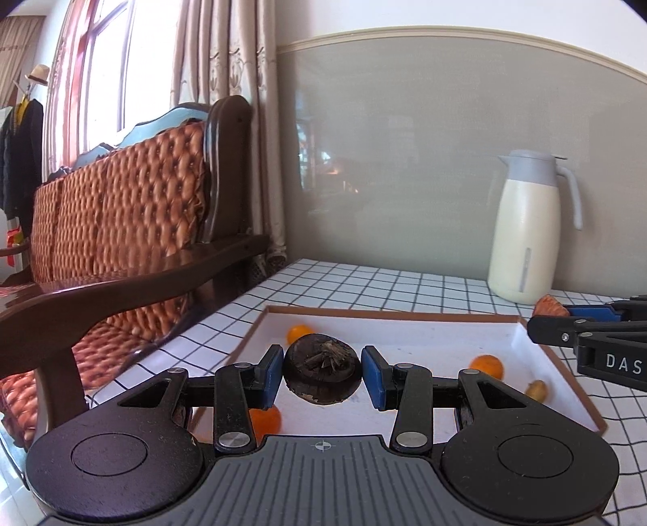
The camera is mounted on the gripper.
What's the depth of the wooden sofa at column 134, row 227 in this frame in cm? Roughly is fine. Close to 66 centimetres.
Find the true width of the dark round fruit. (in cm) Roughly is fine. About 4 centimetres across.
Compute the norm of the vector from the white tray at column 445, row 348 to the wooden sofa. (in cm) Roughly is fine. Roughly 75 centimetres in a straight line.
